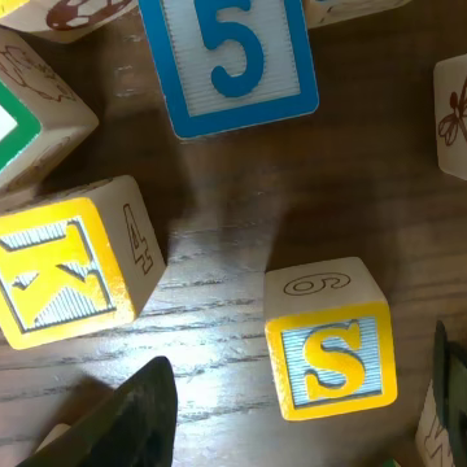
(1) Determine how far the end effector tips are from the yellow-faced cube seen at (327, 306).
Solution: 0.020 m
